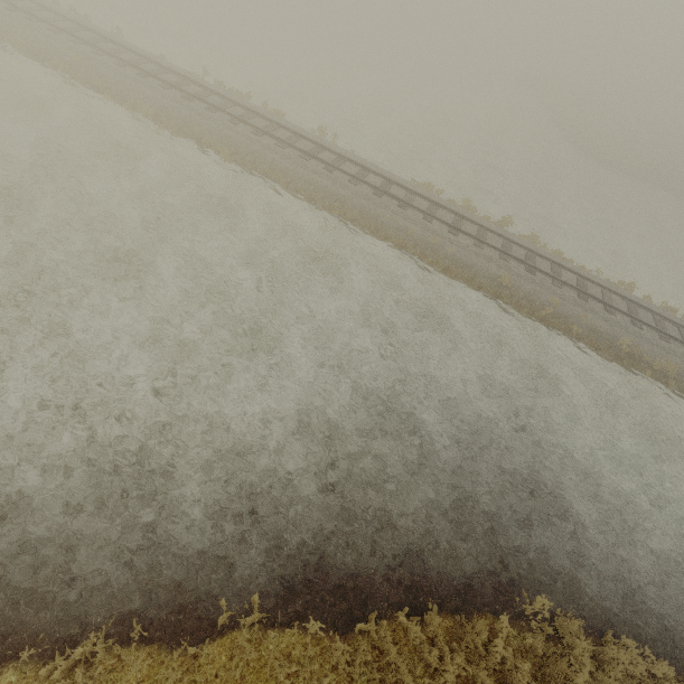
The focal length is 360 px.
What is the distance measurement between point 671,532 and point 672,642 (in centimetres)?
340

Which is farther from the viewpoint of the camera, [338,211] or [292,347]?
[338,211]

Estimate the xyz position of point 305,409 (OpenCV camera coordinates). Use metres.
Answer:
(-1.09, 1.98, 10.58)

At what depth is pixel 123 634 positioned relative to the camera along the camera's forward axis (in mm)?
6641

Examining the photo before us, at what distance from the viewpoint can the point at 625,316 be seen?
1749 cm

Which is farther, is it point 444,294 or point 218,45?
point 218,45

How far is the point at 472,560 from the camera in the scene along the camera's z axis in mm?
9164

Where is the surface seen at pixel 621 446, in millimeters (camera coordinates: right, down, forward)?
(10335, 3846, 13213)

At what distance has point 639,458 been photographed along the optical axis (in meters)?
13.1

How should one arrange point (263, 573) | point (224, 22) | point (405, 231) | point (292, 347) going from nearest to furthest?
point (263, 573), point (292, 347), point (405, 231), point (224, 22)

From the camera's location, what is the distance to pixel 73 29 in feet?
65.7

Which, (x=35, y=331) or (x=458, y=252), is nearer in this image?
(x=35, y=331)

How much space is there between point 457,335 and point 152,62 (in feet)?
74.3

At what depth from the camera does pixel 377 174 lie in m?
19.3

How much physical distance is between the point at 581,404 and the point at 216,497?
1354 cm

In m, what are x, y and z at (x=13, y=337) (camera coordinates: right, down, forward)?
(-8.75, -0.12, 9.62)

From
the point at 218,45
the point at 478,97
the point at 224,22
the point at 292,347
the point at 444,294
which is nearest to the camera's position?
the point at 292,347

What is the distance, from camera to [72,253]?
38.9 ft

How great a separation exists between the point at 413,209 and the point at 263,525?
15729mm

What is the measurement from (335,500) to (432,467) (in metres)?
3.14
